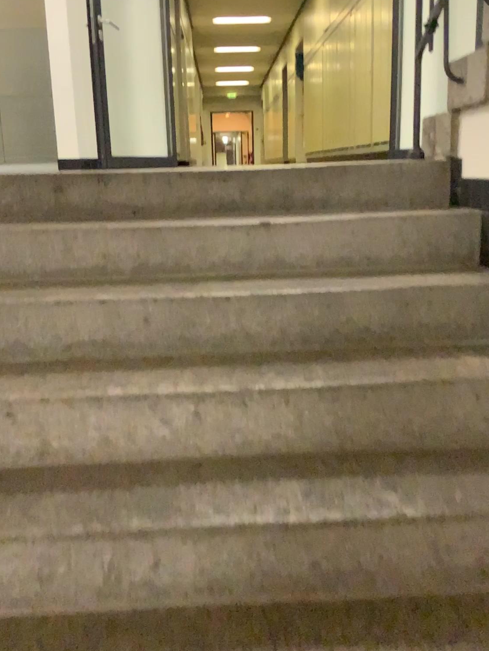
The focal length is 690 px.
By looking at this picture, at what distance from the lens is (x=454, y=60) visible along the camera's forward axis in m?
2.04

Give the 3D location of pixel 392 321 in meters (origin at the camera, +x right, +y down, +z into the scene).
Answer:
(0.39, -0.01, 1.83)

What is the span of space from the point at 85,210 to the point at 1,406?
885 mm

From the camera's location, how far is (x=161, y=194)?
85.8 inches

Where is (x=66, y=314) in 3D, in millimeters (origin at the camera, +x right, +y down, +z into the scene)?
(-472, -28, 1829)

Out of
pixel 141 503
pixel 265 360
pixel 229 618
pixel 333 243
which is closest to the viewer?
pixel 229 618

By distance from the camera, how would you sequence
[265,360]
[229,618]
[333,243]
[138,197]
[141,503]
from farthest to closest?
[138,197], [333,243], [265,360], [141,503], [229,618]

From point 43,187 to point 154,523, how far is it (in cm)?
145

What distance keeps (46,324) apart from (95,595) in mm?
754

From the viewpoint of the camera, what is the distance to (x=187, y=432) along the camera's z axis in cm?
153

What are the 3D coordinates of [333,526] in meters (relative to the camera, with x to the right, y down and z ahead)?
(0.17, 0.37, 1.28)

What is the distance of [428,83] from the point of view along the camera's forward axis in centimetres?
231

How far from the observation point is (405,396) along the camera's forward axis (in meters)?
1.55

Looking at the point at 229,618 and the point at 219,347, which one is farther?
the point at 219,347

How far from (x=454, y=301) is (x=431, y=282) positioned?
0.08m

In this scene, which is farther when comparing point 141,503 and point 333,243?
point 333,243

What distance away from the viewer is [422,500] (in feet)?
4.45

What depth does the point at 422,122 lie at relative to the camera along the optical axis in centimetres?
240

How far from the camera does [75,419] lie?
152 cm

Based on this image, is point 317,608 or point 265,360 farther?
point 265,360

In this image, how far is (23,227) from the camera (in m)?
2.10

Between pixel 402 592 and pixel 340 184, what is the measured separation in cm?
131

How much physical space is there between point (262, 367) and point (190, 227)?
0.59 metres
